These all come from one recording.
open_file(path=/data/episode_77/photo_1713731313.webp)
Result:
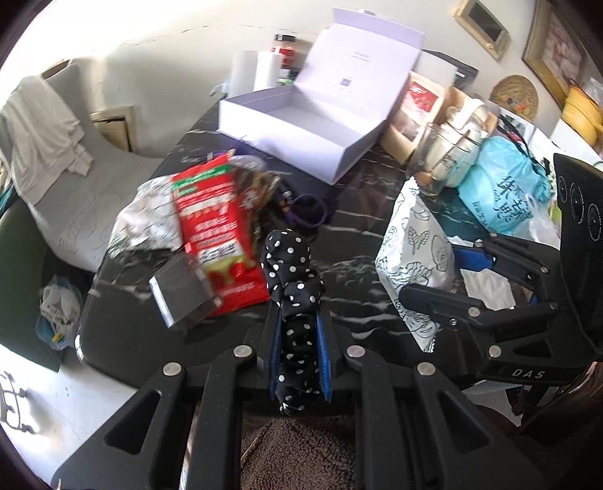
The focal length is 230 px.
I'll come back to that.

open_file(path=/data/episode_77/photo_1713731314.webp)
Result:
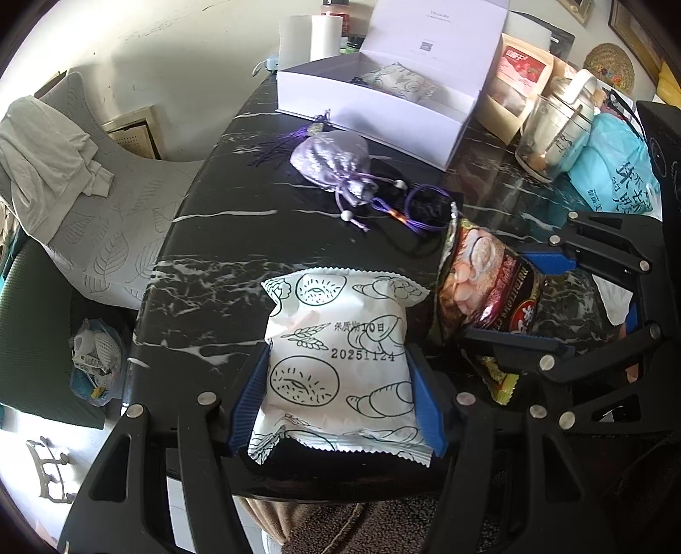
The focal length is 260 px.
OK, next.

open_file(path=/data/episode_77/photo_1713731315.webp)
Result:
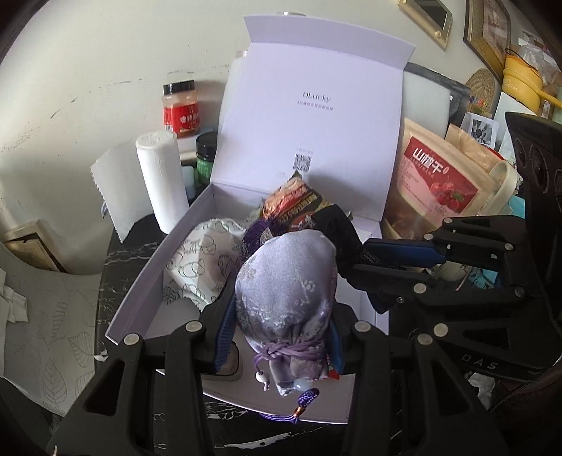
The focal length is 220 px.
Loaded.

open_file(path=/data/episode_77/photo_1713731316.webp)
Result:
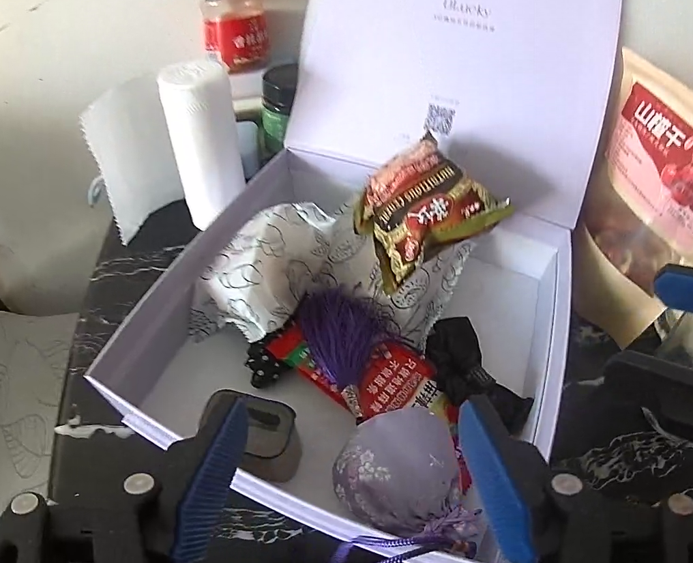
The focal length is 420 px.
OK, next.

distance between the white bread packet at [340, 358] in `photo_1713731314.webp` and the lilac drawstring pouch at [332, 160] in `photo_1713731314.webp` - 0.147 m
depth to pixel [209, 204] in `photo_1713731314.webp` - 0.198 m
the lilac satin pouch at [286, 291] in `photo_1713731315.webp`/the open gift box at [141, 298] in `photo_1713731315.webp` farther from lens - The open gift box
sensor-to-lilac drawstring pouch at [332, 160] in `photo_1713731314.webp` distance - 0.185 m
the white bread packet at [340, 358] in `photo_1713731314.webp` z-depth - 0.100 m
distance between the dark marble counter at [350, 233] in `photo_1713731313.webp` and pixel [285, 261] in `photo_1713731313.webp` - 0.160 m
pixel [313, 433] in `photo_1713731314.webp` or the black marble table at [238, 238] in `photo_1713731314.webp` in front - Pixel [313, 433] in `photo_1713731314.webp`
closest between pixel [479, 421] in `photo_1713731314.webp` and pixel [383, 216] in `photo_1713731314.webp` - Pixel [479, 421] in `photo_1713731314.webp`
